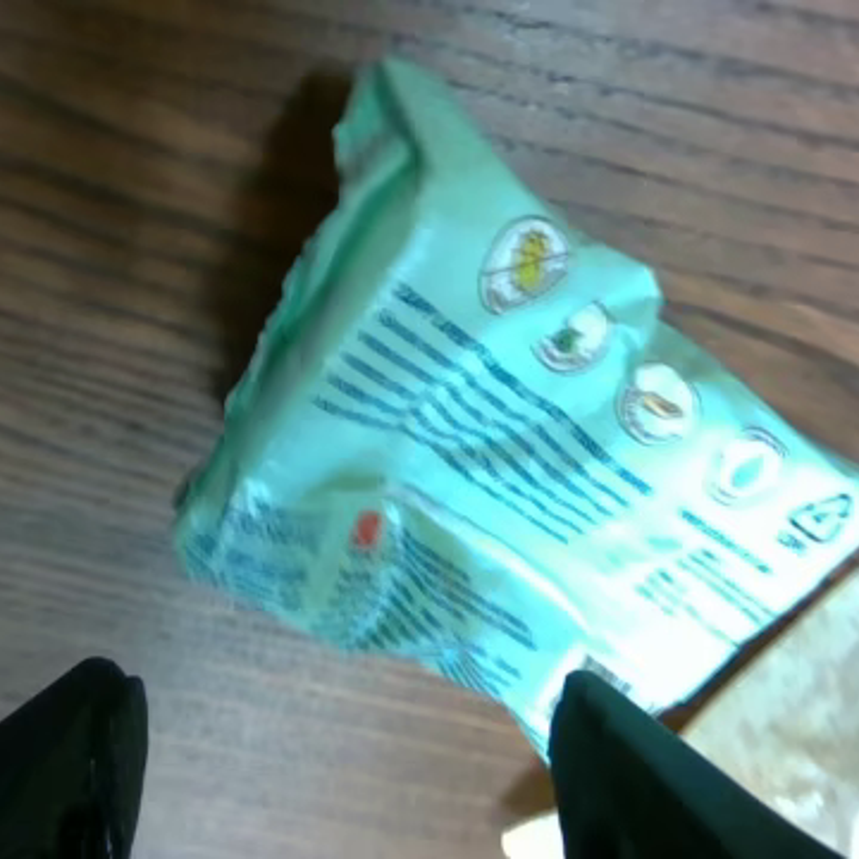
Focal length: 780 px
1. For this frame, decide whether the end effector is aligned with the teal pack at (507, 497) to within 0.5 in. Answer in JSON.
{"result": false}
